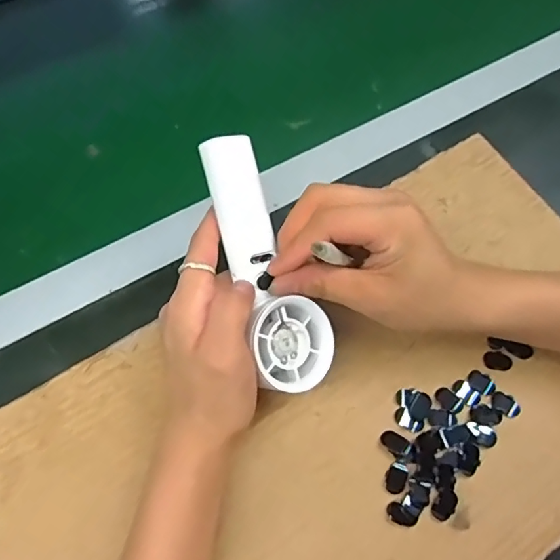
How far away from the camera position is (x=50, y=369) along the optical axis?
0.351 m

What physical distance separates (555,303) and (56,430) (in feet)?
1.070

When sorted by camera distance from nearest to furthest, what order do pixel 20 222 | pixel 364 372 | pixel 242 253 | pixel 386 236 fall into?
pixel 386 236
pixel 242 253
pixel 364 372
pixel 20 222

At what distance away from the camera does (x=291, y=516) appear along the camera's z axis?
1.066 feet

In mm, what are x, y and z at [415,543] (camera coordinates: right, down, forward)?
(85, 165, 320)

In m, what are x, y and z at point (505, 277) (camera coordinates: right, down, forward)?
(0.138, -0.001, 0.314)

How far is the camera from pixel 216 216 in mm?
318

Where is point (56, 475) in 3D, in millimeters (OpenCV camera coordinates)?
(-141, 124, 324)

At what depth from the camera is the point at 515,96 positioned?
473 mm

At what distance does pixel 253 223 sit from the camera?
1.045 ft

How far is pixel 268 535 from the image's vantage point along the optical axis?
319 mm

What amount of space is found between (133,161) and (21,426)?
222 millimetres

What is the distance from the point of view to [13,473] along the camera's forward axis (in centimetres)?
32.3

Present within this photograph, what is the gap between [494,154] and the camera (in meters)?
0.437

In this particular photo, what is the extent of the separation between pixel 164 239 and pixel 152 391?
4.53 inches

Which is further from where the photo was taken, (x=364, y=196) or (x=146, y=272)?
(x=146, y=272)

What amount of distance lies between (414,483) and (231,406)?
0.447 feet

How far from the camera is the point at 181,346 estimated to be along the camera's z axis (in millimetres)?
279

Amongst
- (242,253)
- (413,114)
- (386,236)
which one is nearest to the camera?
(386,236)

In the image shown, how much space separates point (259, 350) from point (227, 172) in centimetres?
11.1

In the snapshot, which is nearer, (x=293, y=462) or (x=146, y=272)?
(x=293, y=462)

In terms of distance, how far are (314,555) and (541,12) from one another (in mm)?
562

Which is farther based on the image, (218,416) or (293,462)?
(293,462)
